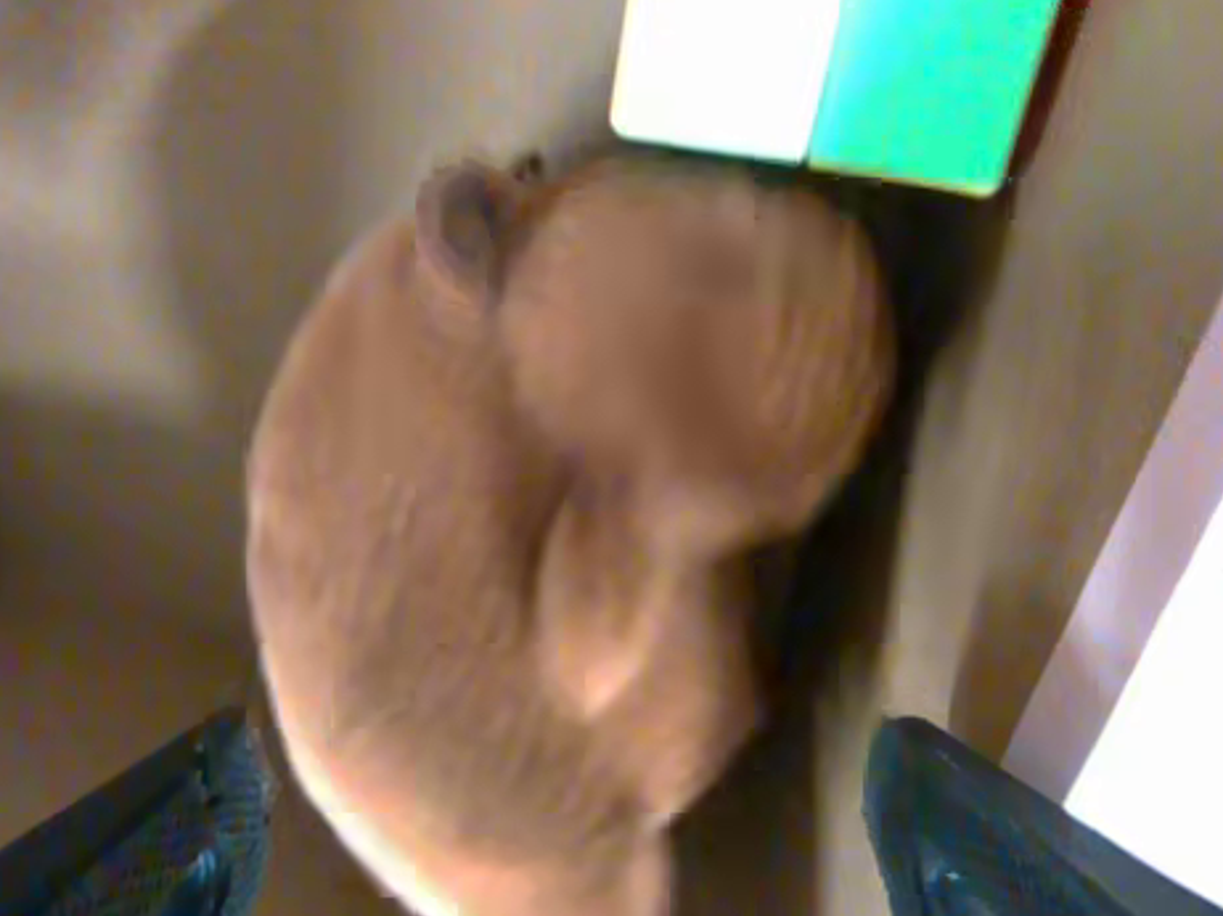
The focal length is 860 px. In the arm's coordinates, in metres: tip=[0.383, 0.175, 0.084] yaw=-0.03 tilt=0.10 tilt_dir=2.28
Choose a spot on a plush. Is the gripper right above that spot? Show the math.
Plush: at (562, 499)
Going straight down, the gripper lands at: (584, 673)
Error right in the picture ≈ -0.004 m
Error up in the picture ≈ 0.021 m
Picture right, in the arm's axes = (cos(yaw), sin(yaw)) = (cos(-0.03), sin(-0.03)) = (1.000, -0.030)
Picture up, in the arm's axes = (-sin(yaw), cos(yaw)) = (0.030, 1.000)
Move = error right × picture right + error up × picture up = -0.004 × (1.000, -0.030) + 0.021 × (0.030, 1.000) = (-0.003, 0.021) m
Goal = tip + move = (0.383, 0.175) + (-0.003, 0.021) = (0.380, 0.196) m
Length of the move = √((-0.003)² + 0.021²) = 0.021 m
Lined up (within 0.02 m)? 0.021 ≥ 0.02, so no
